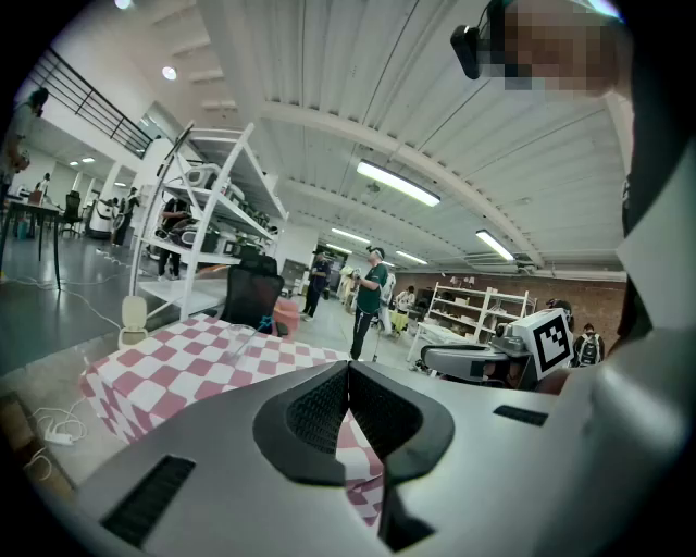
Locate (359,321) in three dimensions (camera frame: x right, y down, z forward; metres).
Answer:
(0.167, 0.589, 2.261)

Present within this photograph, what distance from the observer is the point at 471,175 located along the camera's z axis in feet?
5.285

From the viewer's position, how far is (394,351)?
10.637 feet

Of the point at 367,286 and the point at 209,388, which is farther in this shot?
the point at 367,286

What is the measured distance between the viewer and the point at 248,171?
4.021 ft

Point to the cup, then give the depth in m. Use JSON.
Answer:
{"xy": [241, 339], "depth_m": 0.609}

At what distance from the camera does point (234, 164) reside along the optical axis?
1.125 metres

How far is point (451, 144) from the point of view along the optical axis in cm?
131.5

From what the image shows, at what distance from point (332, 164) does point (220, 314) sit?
2.692m

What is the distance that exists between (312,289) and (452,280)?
13.568ft

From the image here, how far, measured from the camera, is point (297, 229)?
569.6cm

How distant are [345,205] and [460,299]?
13.166 feet

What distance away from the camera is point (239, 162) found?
3.560 ft

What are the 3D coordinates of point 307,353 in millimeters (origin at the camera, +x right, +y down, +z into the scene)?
(-191, 348, 729)

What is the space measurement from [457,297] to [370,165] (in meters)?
4.558

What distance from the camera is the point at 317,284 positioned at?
12.137 ft

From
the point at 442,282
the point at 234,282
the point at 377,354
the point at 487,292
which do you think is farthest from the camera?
the point at 442,282

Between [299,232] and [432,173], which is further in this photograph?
[299,232]
